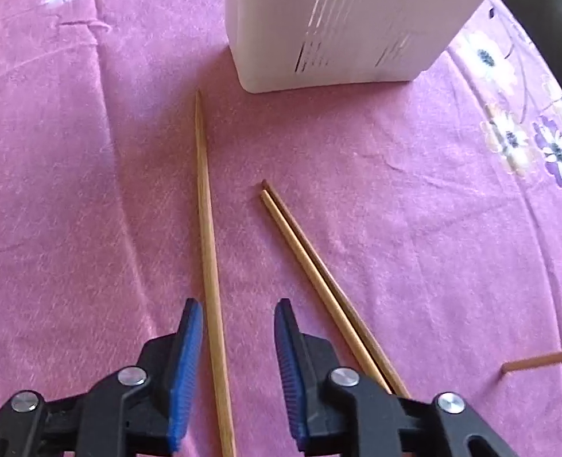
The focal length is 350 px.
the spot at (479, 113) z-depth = 9.3 inches
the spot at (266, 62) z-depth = 6.9 inches
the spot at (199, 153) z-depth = 7.5 inches
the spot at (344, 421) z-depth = 2.8 inches
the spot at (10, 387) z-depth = 5.6 inches
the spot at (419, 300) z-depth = 7.6 inches
